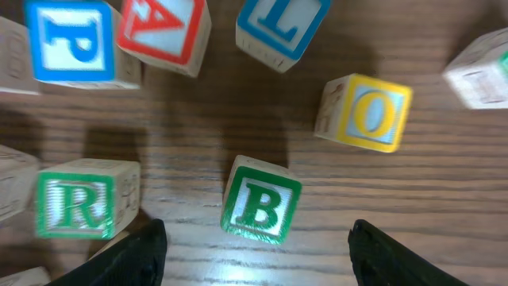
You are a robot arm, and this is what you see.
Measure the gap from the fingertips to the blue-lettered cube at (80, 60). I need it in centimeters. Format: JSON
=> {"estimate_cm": 9.4}
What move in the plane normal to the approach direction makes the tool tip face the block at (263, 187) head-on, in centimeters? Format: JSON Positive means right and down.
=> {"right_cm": 0.4, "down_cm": -0.6}
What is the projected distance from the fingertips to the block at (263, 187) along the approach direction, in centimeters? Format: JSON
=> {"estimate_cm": 2.0}
